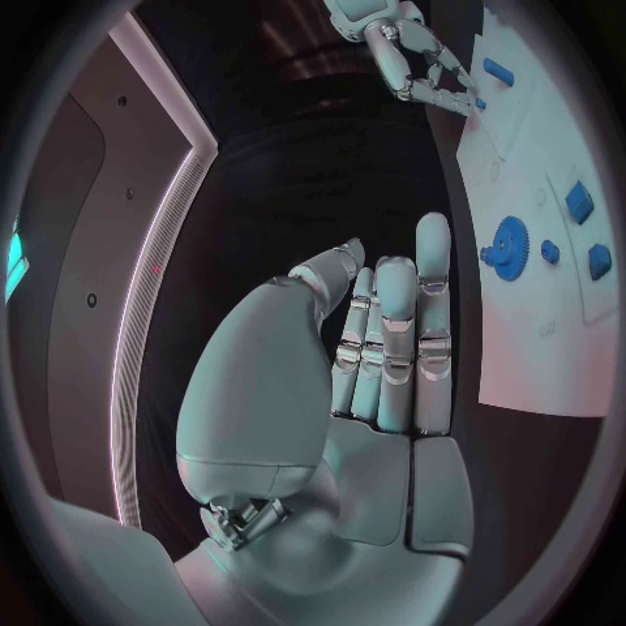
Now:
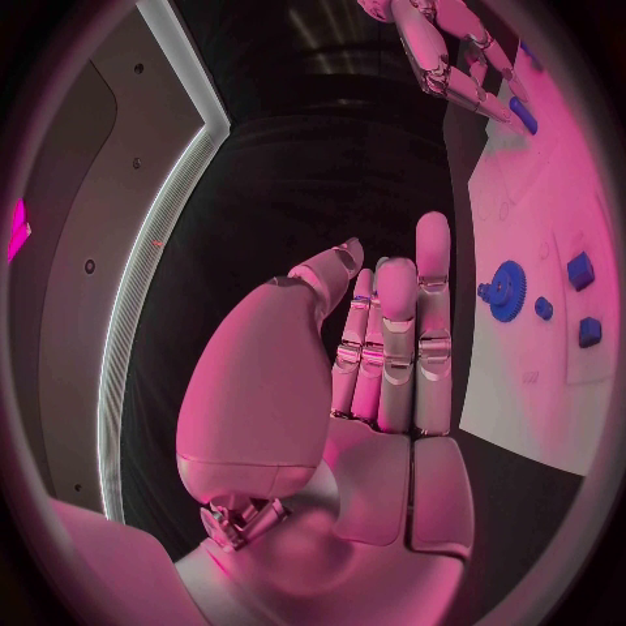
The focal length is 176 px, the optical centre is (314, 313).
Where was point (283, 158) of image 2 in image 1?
[273, 167]
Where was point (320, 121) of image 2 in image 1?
[305, 126]
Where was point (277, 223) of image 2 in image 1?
[272, 231]
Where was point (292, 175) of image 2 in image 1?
[283, 182]
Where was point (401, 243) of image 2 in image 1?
[397, 230]
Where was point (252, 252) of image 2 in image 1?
[250, 263]
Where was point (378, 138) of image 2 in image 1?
[364, 133]
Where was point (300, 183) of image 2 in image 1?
[292, 188]
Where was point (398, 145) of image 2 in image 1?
[384, 136]
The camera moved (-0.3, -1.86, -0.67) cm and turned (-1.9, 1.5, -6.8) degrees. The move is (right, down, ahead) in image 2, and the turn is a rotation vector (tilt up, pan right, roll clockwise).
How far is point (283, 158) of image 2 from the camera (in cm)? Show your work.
Same point in image 1: (273, 167)
Lens distortion: too large to triangulate
Depth ≈ 86.7 cm
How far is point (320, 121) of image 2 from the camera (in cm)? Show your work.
Same point in image 1: (305, 126)
Lens distortion: small
With the camera's turn undone = (305, 126) rotated by (1.9, -1.5, 6.8) degrees = (323, 113)
Parallax in y = 113 − 121 = -8 px, too small to triangulate
Depth ≈ 88.7 cm
